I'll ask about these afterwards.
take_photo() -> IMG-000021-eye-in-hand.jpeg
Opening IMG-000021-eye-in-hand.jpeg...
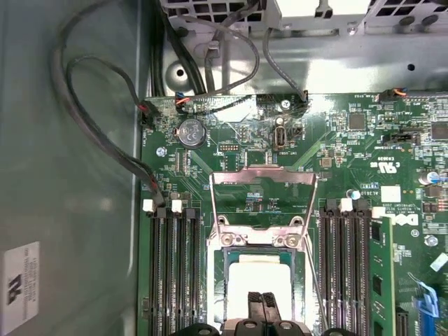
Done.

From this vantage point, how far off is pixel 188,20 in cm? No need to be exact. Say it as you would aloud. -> Twenty-two centimetres.
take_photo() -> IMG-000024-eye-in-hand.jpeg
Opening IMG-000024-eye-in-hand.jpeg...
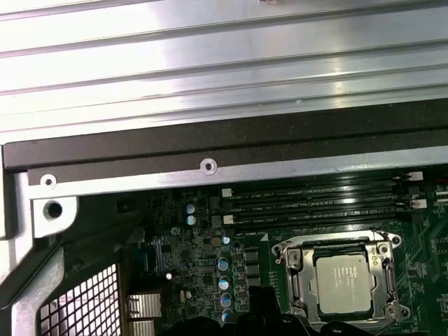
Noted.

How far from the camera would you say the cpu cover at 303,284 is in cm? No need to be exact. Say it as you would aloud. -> Twenty-two centimetres.
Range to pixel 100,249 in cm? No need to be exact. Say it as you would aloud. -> Fourteen centimetres.
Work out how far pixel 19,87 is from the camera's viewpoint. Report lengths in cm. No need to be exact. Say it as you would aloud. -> Twenty-seven centimetres.
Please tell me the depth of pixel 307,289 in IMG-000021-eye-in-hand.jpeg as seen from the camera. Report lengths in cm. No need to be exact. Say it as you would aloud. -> Nineteen centimetres.
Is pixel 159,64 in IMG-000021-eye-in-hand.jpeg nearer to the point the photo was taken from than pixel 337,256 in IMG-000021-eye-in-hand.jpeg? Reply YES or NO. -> NO.
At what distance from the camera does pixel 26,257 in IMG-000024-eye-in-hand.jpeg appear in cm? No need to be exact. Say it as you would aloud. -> Nine centimetres.
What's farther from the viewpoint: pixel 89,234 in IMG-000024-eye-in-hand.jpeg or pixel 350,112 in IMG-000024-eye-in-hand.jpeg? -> Pixel 89,234 in IMG-000024-eye-in-hand.jpeg.
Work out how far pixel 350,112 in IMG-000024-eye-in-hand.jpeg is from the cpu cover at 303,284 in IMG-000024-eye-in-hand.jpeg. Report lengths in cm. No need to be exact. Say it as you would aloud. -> Seventeen centimetres.
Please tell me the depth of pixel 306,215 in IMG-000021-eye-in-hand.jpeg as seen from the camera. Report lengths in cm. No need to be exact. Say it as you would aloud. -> Nineteen centimetres.
